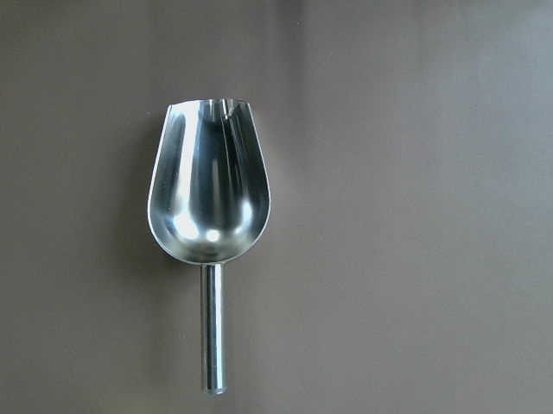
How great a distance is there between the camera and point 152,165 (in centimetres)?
35.8

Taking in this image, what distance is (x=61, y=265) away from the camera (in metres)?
0.358

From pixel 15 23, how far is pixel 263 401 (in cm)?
41.1

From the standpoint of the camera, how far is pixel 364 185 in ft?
1.154

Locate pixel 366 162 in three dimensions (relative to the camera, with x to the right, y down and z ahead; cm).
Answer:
(7.9, -3.8, 35.2)

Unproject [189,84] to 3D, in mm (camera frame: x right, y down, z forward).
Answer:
(-79, -109, 360)

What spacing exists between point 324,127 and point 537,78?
0.191 metres

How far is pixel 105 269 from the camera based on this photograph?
35.6 centimetres

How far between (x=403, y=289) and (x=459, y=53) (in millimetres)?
214

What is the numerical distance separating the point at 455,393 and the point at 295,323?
5.92 inches

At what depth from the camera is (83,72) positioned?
36.3cm

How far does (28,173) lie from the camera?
1.185ft

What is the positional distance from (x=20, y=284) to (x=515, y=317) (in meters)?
0.437

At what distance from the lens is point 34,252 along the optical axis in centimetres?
35.9

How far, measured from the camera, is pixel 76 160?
1.182 feet

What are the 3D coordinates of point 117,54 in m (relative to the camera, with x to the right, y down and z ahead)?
(-0.145, -0.137, 0.363)

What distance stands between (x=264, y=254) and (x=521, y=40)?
0.295 m

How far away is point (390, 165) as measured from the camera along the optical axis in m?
0.352
